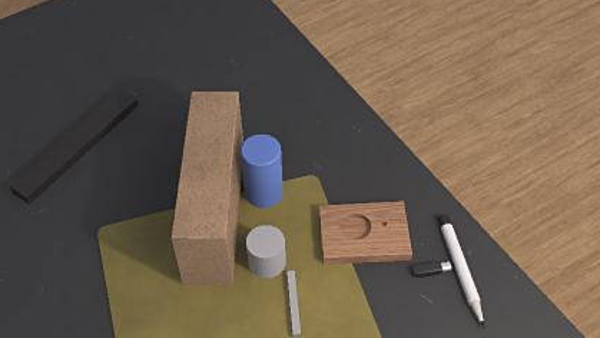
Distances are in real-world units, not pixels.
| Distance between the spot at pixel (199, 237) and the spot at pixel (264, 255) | 9 cm |
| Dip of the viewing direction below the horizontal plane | 53° |
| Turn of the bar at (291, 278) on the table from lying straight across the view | 85° |
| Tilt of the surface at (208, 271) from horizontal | 90° |
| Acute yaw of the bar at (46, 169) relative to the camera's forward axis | 36° |
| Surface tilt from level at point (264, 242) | 0° |
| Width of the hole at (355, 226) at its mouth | 4 cm |
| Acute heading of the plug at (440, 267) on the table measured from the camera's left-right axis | 11° |
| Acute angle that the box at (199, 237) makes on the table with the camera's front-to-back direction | 2° |
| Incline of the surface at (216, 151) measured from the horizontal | 0° |
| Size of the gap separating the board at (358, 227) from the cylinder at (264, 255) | 4 cm |
